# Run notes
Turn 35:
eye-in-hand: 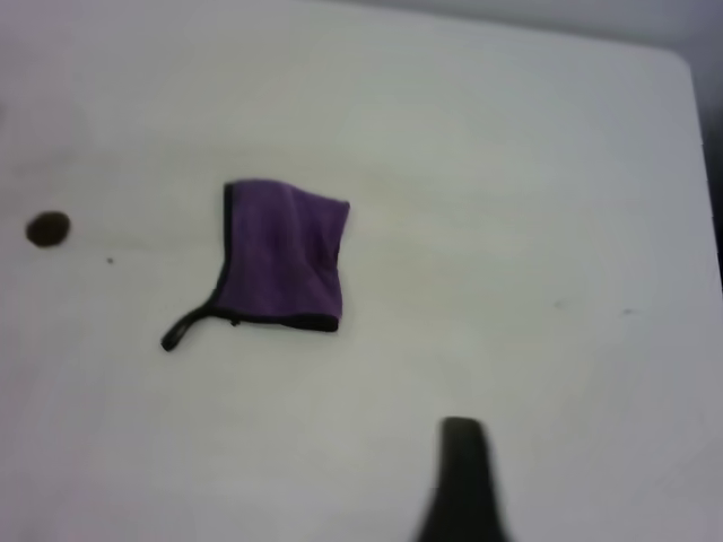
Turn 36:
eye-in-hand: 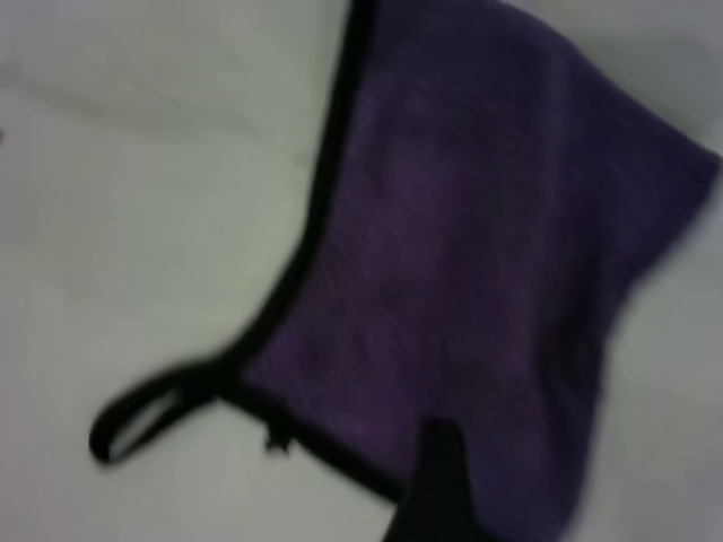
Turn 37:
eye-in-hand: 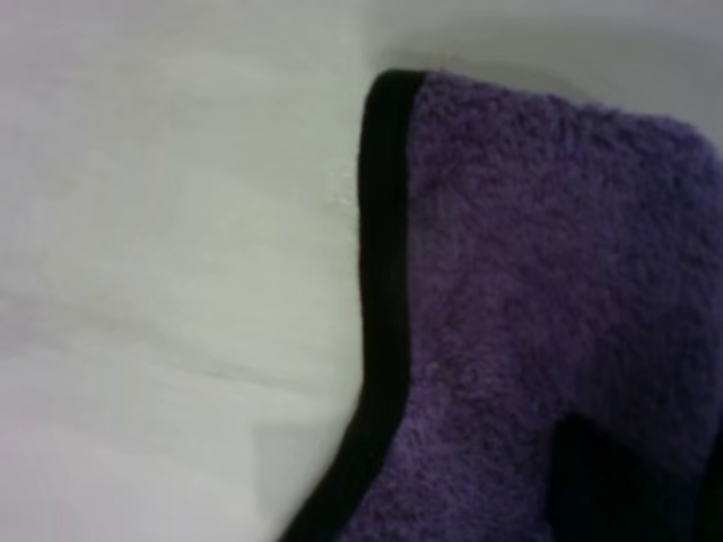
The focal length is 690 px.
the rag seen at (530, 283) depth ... 116 millimetres.
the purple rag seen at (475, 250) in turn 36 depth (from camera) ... 194 millimetres.
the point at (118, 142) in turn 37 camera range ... 121 millimetres.
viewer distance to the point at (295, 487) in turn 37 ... 134 millimetres.
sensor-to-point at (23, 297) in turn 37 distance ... 129 millimetres.
